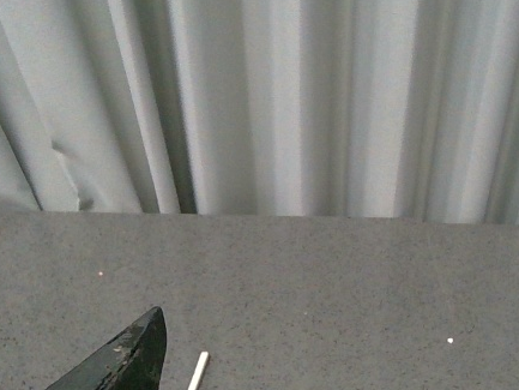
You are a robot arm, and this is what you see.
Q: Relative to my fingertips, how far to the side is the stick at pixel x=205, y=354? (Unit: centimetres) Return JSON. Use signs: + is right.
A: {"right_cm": -11}
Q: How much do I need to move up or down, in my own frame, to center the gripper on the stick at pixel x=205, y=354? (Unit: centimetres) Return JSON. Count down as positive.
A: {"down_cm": 28}
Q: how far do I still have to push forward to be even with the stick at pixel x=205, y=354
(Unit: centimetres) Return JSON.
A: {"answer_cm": 25}
